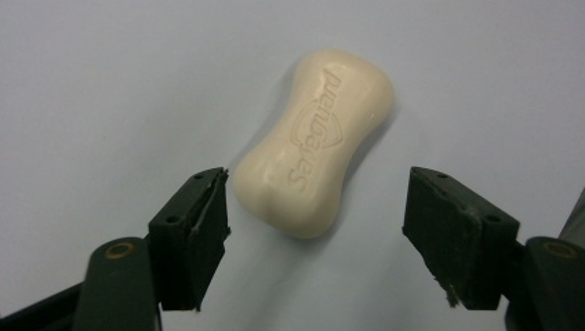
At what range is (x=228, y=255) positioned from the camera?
156 millimetres

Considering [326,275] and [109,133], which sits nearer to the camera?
[326,275]

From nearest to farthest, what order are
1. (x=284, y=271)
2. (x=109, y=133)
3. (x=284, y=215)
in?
(x=284, y=215), (x=284, y=271), (x=109, y=133)

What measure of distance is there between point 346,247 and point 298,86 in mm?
86

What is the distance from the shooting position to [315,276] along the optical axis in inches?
5.99

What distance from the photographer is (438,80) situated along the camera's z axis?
172 mm

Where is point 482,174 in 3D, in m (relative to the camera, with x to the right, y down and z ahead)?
(0.102, 0.005, 0.160)

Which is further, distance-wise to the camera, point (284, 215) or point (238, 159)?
point (238, 159)

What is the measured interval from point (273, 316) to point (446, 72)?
16.4cm

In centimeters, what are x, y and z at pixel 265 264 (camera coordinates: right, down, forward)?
(-1.4, 5.1, 15.5)

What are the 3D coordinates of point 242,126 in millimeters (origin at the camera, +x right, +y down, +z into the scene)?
(-29, -23, 171)

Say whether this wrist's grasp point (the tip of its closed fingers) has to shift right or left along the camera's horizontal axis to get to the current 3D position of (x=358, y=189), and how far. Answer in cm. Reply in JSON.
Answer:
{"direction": "right", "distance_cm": 2.5}

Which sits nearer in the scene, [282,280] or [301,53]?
[282,280]

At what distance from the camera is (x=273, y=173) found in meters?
0.135

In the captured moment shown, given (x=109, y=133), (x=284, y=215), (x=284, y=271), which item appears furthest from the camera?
(x=109, y=133)

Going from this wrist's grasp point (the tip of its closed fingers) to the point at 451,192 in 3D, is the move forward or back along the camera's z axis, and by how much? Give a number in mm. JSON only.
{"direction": "back", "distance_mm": 34}

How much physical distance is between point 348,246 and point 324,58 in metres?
0.096

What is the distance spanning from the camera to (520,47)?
17.3 cm

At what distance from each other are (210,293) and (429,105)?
0.156 m

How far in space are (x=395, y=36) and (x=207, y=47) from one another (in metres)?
0.114

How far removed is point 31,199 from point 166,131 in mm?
84

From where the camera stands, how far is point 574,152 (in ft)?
0.524

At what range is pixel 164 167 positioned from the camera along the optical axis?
6.62 inches

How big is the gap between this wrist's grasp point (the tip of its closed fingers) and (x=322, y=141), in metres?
0.030

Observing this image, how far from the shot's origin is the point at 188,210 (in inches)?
2.83

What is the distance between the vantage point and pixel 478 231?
6.7cm

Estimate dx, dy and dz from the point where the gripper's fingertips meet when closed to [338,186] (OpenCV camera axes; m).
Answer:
(0.012, 0.002, 0.028)
